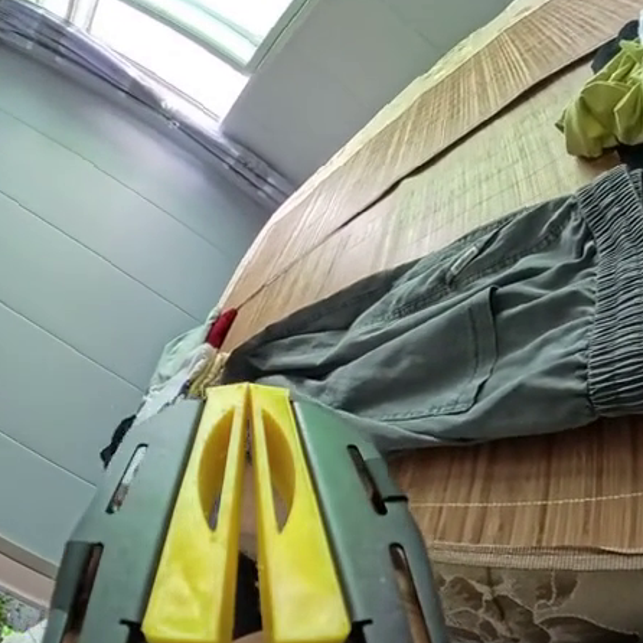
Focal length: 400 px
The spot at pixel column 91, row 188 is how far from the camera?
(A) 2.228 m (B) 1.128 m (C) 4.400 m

A

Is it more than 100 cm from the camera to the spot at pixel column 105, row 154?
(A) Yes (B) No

A

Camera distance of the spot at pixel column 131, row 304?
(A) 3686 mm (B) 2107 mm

B

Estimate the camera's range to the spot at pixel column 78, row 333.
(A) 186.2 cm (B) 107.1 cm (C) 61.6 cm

A

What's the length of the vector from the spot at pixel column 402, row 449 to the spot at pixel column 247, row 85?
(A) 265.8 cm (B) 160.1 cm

A

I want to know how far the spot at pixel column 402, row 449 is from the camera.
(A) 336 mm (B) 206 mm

A

